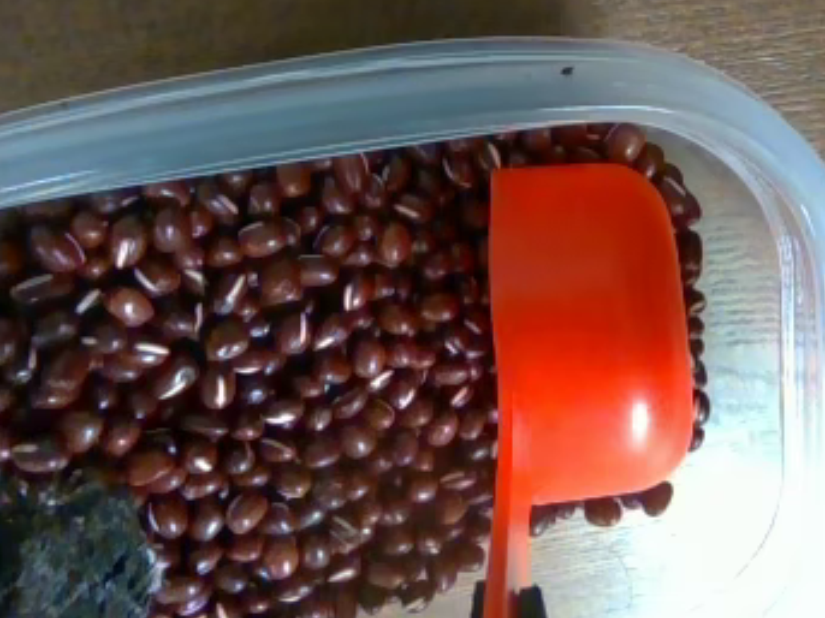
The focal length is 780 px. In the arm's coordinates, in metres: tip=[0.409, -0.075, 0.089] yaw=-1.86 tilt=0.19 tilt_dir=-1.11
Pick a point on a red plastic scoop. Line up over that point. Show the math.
Red plastic scoop: at (588, 309)
Where the gripper would land: (485, 351)
Offset right in the picture ≈ 0.015 m
Offset up in the picture ≈ 0.015 m
Picture right, in the arm's axes = (cos(yaw), sin(yaw)) = (cos(-1.86), sin(-1.86)) = (-0.285, -0.958)
Picture up, in the arm's axes = (-sin(yaw), cos(yaw)) = (0.958, -0.285)
Move = offset right × picture right + offset up × picture up = 0.015 × (-0.285, -0.958) + 0.015 × (0.958, -0.285) = (0.010, -0.019) m
Goal = tip + move = (0.409, -0.075) + (0.010, -0.019) = (0.419, -0.094) m
Distance to move = √(0.010² + (-0.019)²) = 0.021 m
Lined up to begin with (within 0.02 m)? 0.021 ≥ 0.02, so no
